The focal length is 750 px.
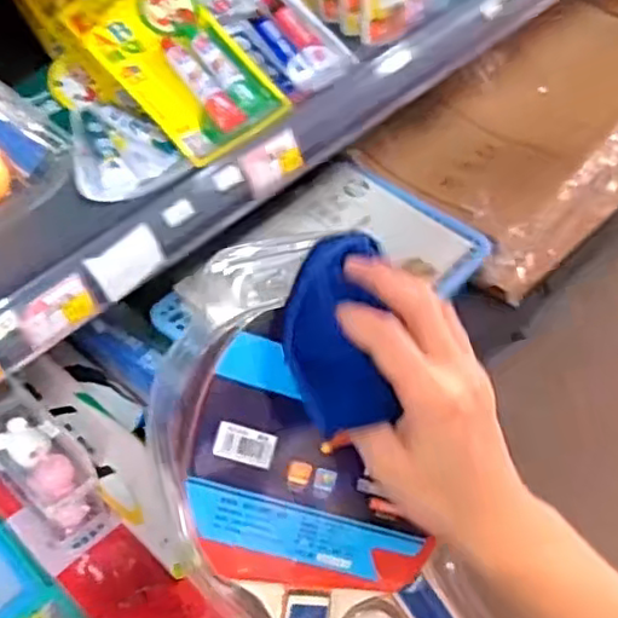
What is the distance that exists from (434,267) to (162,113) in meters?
0.42

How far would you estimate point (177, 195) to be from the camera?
55.6cm

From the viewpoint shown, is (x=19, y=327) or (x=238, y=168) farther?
(x=238, y=168)

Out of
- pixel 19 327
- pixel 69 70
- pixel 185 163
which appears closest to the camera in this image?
pixel 19 327

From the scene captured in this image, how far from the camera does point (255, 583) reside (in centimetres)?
37.5

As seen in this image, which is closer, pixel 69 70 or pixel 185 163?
pixel 185 163

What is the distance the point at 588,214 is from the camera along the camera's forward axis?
109.3cm

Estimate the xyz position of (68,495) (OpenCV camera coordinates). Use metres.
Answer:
(-0.231, 0.180, 0.706)

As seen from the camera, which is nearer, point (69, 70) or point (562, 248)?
point (69, 70)

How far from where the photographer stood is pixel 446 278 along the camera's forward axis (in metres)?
0.90

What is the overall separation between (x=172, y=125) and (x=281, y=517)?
0.32 metres

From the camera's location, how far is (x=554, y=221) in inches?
40.82

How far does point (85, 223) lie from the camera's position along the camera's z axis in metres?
0.54

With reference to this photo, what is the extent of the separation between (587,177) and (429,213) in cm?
32.0

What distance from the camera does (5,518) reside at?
770 mm

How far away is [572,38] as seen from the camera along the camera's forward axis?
1248mm

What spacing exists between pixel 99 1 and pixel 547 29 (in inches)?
34.69

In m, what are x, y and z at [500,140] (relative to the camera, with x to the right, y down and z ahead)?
(0.296, -0.256, 1.188)

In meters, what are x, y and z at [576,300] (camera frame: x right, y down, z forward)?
(0.418, -0.010, 1.178)

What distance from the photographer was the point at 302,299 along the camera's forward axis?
0.37m

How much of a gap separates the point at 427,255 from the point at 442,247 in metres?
0.02

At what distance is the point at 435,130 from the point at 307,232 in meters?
0.39

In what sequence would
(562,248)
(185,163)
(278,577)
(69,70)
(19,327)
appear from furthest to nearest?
(562,248), (69,70), (185,163), (19,327), (278,577)
